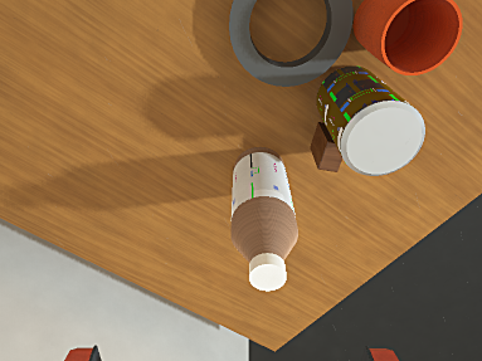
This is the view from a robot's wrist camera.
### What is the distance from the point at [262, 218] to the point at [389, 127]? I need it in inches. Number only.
4.9

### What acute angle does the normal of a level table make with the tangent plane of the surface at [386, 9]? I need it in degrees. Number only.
0

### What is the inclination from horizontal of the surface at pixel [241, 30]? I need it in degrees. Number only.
0

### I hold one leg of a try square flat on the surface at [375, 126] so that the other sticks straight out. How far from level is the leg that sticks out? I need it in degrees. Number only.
90

